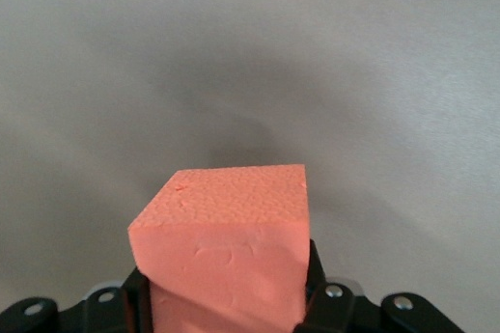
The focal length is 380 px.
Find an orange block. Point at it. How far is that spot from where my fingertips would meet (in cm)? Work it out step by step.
Where the fingertips would meet: pixel (233, 256), depth ≈ 16.4 cm
Orange block: pixel (220, 239), depth ≈ 12.0 cm
Ahead = object depth − fingertip depth = 12.0 − 16.4 = -4.4 cm
Right of the fingertips ≈ -0.1 cm
Down from the fingertips ≈ -2.1 cm
Distance = √(ahead² + right² + down²) = √((-4.4)² + (-0.1)² + (-2.1)²) = 4.9 cm
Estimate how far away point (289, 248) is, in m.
0.119
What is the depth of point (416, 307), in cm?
10.2
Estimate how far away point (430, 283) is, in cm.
22.7
